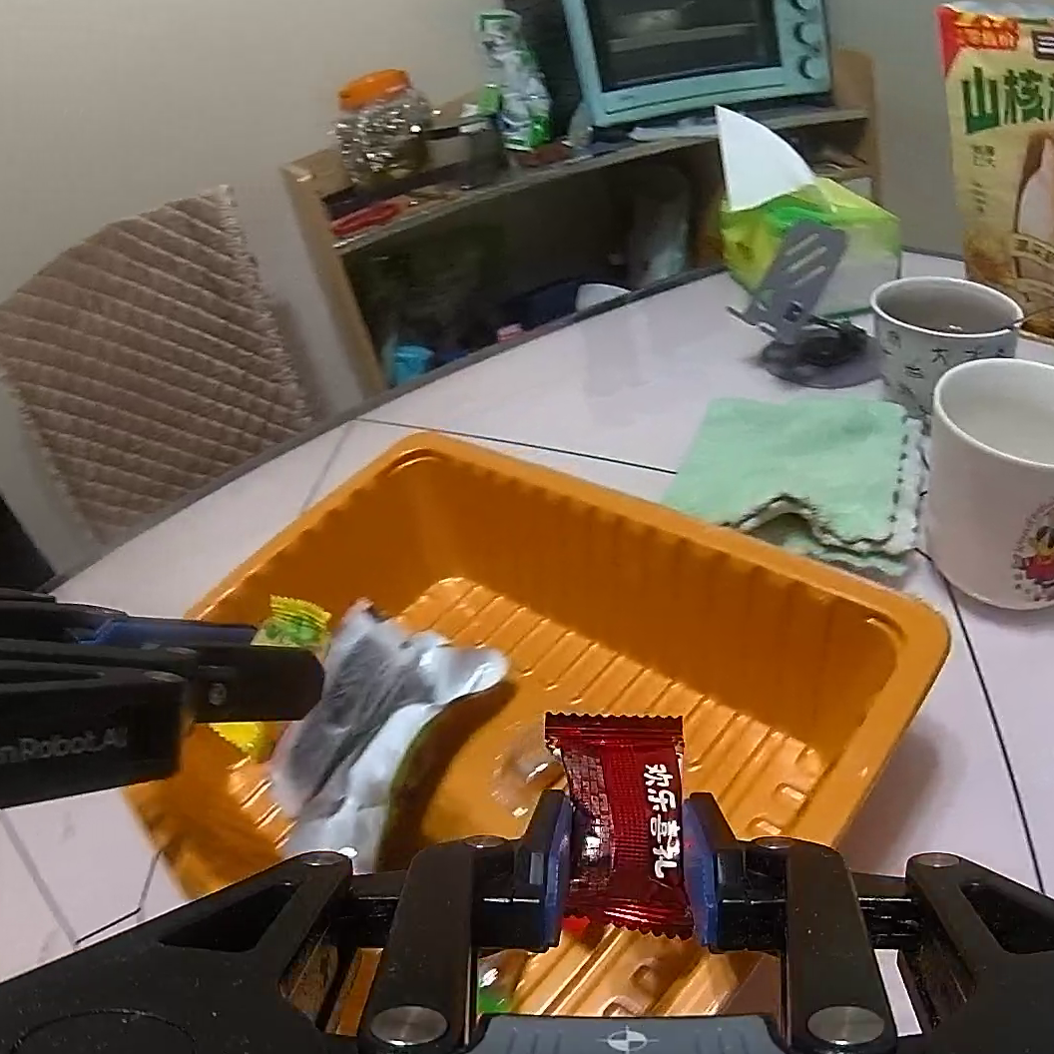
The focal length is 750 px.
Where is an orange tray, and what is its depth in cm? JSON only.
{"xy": [796, 673], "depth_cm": 25.9}
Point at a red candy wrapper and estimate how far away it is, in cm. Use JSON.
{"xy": [625, 763], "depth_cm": 14.5}
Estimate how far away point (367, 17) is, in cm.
86.5
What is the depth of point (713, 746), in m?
0.279
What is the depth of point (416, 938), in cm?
7.0
